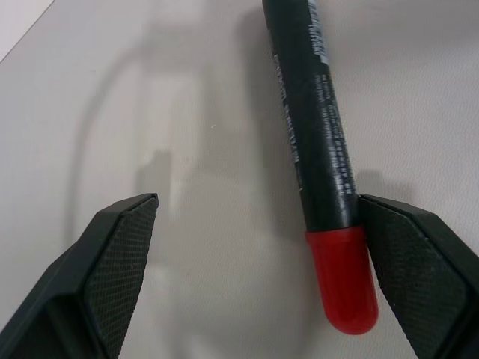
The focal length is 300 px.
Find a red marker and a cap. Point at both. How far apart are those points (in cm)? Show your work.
Red marker: pixel (325, 149), depth ≈ 9.5 cm
Cap: pixel (341, 281), depth ≈ 9.0 cm
Difference across the image ≈ 4.1 cm
Depth difference = 9.5 − 9.0 = 0.5 cm
Distance = √(difference across the image² + depth difference²) = √(4.1² + 0.5²) = 4.1 cm
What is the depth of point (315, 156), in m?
0.10
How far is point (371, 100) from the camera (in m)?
0.11
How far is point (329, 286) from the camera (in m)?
0.09
